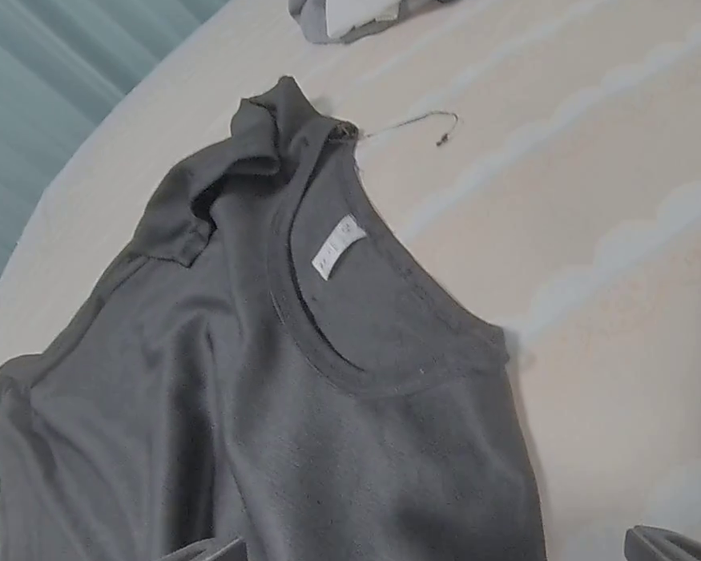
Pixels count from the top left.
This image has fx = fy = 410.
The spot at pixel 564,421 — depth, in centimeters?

I'd estimate 10.8 cm.

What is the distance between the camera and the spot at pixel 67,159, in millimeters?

The depth is 1627 mm.

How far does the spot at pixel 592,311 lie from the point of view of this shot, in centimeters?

I'd say 12.0 cm.

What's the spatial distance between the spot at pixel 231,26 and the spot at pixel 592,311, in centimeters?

Straight line: 86.5 cm.

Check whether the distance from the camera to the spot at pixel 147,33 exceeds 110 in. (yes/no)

no

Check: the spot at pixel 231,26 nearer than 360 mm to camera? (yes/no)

no

